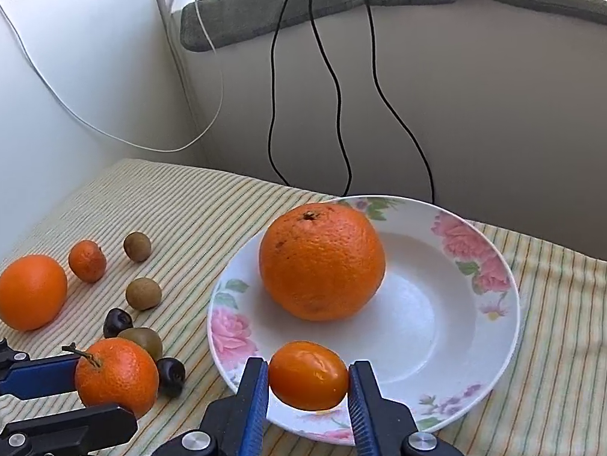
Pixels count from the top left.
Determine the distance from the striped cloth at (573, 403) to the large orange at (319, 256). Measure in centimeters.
16.9

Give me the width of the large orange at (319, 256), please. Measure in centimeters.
7.0

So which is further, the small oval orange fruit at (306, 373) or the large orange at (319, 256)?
large orange

